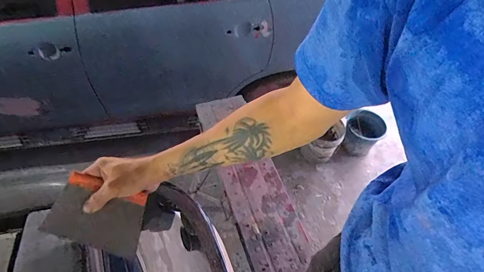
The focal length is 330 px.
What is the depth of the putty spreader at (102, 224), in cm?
49.7
